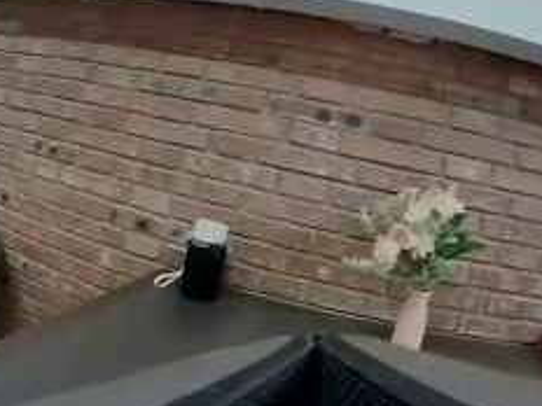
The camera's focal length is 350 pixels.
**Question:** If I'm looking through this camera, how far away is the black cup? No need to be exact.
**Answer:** Roughly 67 centimetres from the viewpoint.

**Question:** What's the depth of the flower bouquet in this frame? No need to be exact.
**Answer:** The camera is 55 centimetres from the flower bouquet.

